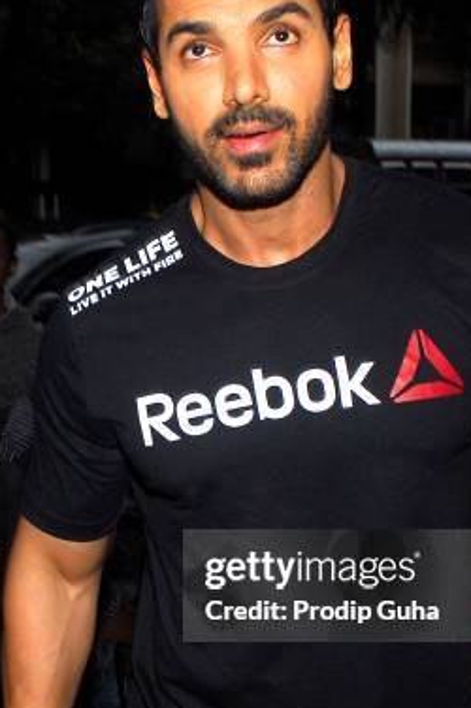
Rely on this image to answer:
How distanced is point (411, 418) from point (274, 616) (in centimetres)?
40

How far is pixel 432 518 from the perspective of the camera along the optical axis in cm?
231

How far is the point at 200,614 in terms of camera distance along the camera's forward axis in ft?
7.95

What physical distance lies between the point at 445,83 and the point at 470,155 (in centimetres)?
2470

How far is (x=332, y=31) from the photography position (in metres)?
2.46

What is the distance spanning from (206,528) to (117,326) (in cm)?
35

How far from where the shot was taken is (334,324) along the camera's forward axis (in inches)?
92.4

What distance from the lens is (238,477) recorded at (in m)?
2.33

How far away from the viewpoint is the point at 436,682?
2359 mm

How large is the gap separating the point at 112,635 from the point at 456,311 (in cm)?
217

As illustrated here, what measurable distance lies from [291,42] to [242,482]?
2.28ft

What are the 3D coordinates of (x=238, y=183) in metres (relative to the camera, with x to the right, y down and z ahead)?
(0.00, -0.27, 2.37)

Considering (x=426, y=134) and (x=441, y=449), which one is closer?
(x=441, y=449)

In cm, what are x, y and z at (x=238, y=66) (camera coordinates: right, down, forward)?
(0, -44, 235)

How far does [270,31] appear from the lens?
238 centimetres

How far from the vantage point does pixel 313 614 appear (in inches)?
93.9

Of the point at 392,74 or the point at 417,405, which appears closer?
the point at 417,405

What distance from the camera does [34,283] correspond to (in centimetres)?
900

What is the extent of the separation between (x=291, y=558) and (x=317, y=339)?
0.35 metres

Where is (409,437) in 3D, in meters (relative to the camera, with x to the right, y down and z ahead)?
(0.26, 0.13, 2.29)

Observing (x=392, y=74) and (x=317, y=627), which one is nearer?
(x=317, y=627)
